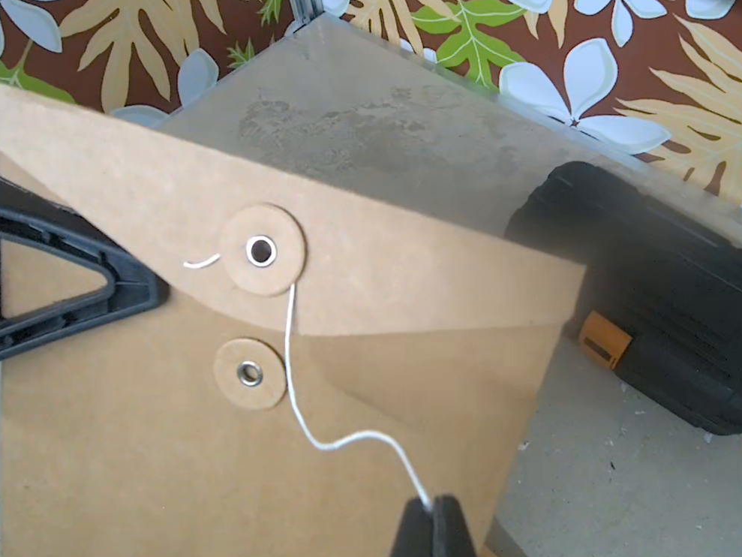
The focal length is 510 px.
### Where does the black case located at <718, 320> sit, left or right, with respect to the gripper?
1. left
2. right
2

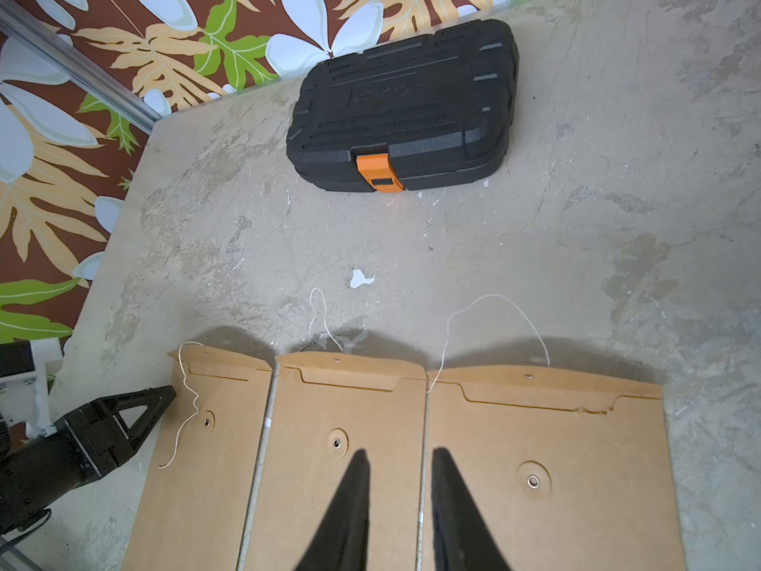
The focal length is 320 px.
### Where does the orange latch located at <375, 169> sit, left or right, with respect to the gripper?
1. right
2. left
2

